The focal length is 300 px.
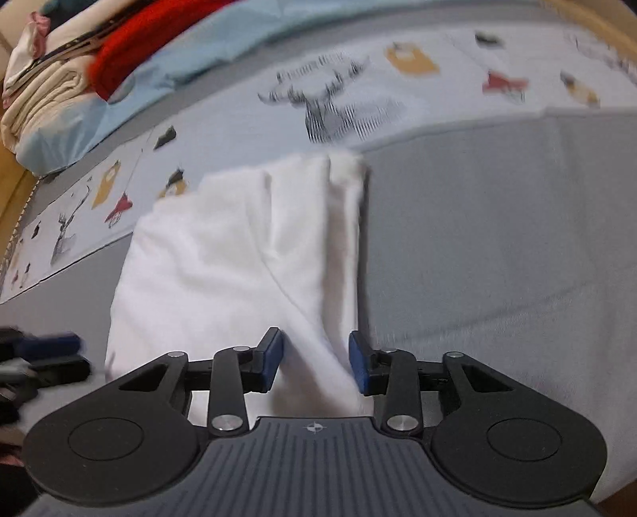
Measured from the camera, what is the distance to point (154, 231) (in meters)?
0.246

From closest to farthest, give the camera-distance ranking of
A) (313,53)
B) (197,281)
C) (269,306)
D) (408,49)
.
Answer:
(269,306) < (197,281) < (408,49) < (313,53)

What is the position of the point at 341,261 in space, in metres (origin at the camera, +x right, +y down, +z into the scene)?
(0.016, -0.004, 0.189)

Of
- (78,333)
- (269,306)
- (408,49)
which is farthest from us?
(408,49)

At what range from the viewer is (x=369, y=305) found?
216 mm

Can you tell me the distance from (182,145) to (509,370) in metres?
0.519

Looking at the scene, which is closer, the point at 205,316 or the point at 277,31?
the point at 205,316

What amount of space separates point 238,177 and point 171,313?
12.2 centimetres

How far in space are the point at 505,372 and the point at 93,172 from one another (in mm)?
860

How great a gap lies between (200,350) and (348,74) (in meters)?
0.408

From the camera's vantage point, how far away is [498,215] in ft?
0.690

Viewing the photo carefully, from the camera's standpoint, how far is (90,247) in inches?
15.95

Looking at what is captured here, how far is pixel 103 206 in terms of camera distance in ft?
1.478

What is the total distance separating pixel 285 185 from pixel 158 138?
1.458 feet

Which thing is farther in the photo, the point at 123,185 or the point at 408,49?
the point at 123,185

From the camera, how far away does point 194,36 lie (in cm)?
54.3

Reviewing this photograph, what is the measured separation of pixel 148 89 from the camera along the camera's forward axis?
2.062 feet

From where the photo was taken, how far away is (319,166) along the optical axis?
0.704ft

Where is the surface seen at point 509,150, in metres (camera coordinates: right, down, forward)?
(0.191, -0.115, 0.232)

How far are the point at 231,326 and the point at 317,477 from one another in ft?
0.464

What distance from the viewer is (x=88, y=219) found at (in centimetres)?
45.7

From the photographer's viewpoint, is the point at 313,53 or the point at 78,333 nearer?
the point at 78,333

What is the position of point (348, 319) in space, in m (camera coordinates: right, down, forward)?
(0.019, 0.030, 0.171)
